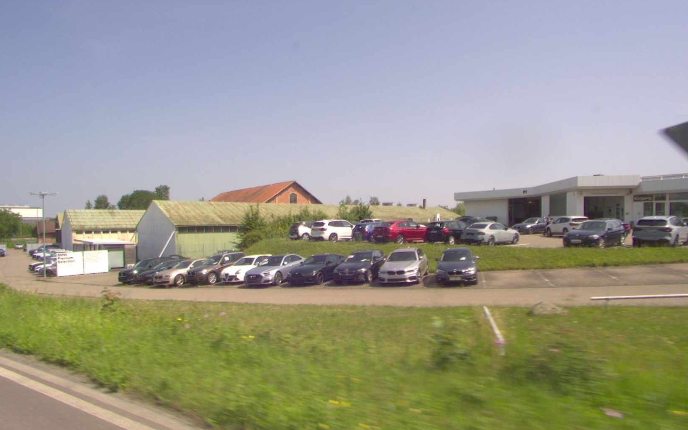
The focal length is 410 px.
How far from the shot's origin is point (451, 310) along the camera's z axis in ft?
39.4

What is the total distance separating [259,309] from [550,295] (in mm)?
9860

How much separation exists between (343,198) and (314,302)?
1245 inches

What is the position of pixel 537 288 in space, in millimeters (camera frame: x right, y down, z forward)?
(7485, 2738, 16143)

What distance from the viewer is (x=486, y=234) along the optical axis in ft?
80.7

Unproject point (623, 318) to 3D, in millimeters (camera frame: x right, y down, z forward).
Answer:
(6627, 2368, 9935)

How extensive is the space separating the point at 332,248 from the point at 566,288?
1518 cm

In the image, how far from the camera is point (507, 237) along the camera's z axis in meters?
25.9

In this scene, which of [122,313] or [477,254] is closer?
[122,313]

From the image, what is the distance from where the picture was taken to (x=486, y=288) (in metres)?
16.7

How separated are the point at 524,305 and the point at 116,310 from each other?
10.8 meters

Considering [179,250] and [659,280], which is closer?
[659,280]

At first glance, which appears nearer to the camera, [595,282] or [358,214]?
[595,282]

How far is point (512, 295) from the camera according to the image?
48.5 ft

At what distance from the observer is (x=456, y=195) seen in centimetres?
6527

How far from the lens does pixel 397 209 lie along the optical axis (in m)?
76.1

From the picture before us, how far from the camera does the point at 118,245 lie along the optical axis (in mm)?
43085

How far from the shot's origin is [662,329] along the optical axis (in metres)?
8.41

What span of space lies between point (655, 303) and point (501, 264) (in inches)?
386

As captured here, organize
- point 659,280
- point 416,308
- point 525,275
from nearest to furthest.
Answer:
point 416,308 → point 659,280 → point 525,275

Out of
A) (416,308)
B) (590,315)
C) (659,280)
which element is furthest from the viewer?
(659,280)

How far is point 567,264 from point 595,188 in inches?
1071

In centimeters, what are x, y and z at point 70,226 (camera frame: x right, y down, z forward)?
(-4911, 206, 7303)
